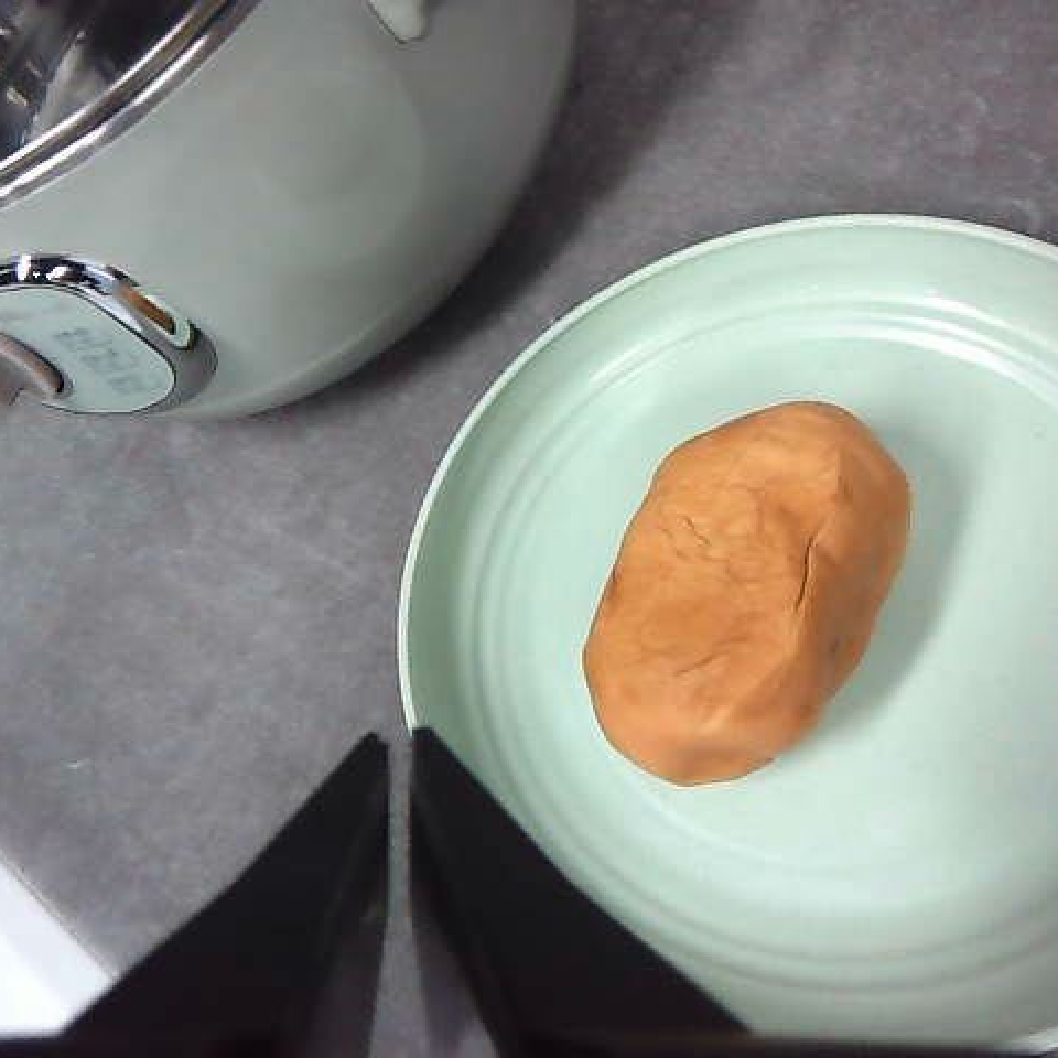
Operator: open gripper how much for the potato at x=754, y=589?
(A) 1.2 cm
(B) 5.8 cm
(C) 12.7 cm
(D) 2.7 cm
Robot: B
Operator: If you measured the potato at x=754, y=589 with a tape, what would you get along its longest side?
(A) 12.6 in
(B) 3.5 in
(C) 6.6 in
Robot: B
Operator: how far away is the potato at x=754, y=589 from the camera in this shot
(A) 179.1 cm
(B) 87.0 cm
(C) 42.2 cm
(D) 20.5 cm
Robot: D
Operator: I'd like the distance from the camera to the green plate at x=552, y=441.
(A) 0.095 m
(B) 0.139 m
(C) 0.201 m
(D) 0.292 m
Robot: D
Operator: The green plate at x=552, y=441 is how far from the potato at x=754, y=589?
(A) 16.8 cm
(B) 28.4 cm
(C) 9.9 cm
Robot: C
